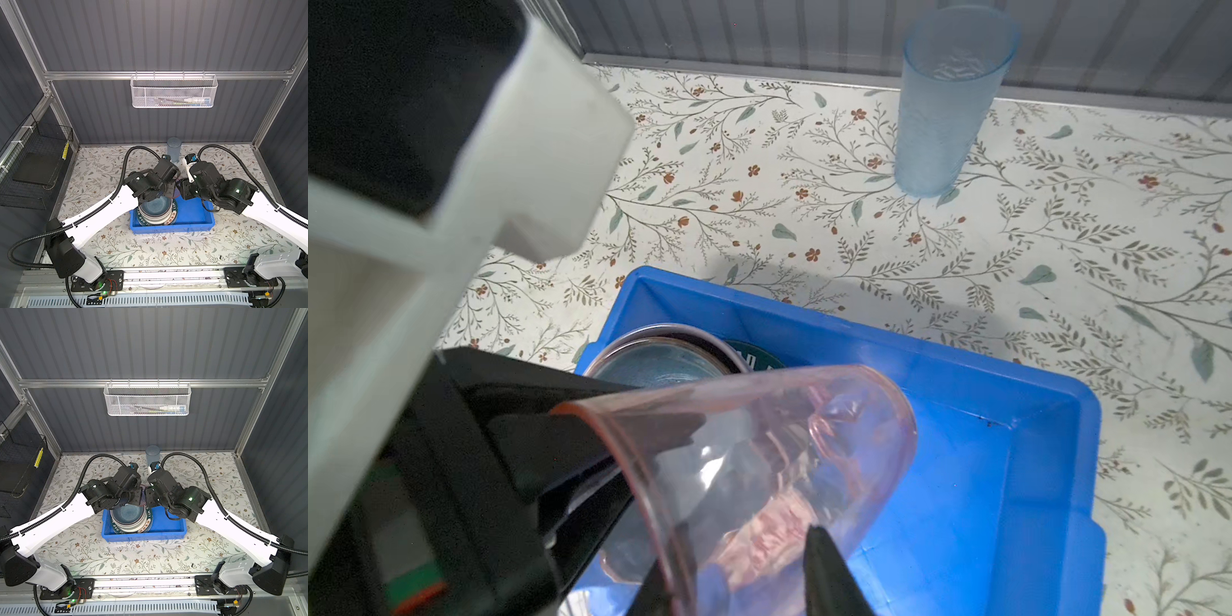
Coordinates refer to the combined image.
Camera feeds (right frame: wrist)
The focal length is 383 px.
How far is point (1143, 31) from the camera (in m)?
0.381
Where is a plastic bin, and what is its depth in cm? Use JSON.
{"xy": [1053, 384], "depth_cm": 24.4}
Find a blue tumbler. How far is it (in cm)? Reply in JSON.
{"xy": [945, 101], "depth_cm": 30.7}
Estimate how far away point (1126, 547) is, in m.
0.283
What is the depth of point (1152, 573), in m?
0.275
